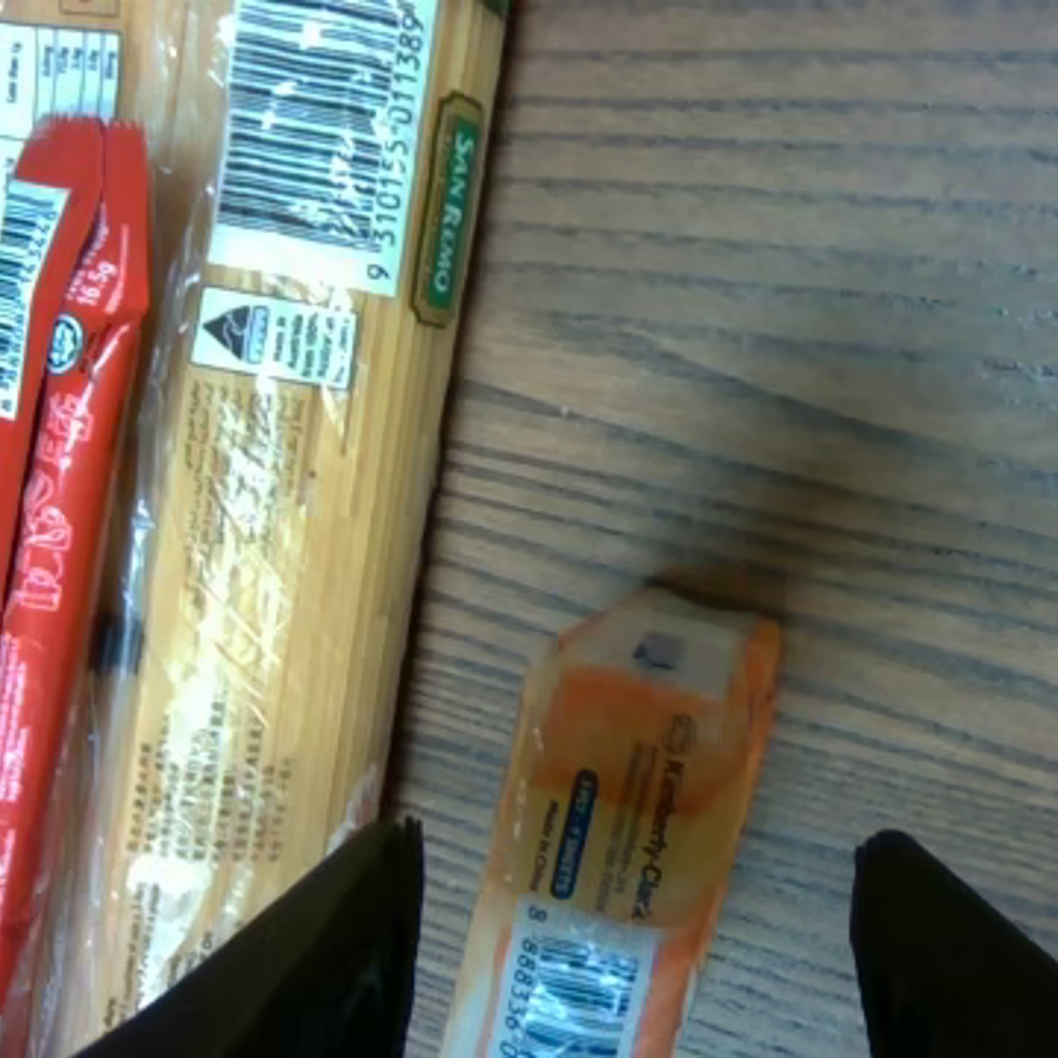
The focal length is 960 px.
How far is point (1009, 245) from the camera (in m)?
0.14
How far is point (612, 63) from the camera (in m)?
0.15
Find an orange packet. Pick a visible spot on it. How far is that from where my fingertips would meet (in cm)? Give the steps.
Where the fingertips would meet: at (641, 875), depth ≈ 9.5 cm
Orange packet: at (648, 695), depth ≈ 10.2 cm
Forward = object depth − fingertip depth = 10.2 − 9.5 = 0.7 cm
Right of the fingertips ≈ 0.1 cm
Down from the fingertips ≈ -1.7 cm
Distance = √(forward² + right² + down²) = √(0.7² + 0.1² + (-1.7)²) = 1.8 cm
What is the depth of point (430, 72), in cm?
13.3
